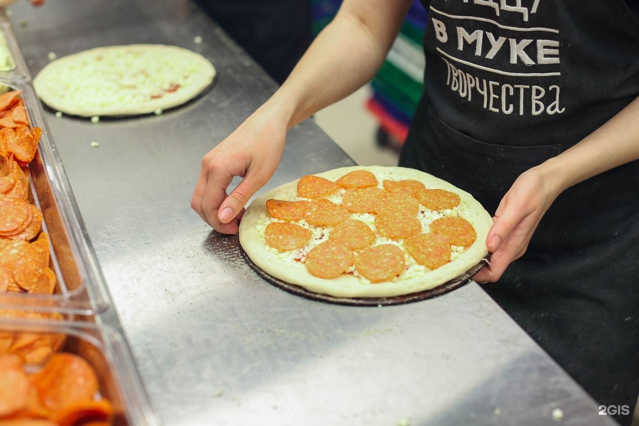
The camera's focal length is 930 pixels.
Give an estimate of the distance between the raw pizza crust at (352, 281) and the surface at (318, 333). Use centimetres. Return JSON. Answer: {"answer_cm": 8.1}
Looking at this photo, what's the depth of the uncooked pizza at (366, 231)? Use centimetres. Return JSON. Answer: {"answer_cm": 113.7}
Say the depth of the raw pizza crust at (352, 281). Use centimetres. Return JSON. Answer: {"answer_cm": 107.1}
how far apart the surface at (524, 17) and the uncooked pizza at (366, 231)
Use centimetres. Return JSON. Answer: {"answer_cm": 32.0}
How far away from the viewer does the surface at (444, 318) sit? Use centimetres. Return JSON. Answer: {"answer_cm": 103.6}
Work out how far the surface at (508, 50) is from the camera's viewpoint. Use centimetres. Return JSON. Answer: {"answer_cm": 114.9}
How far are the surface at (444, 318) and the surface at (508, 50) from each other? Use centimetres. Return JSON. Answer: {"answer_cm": 35.0}
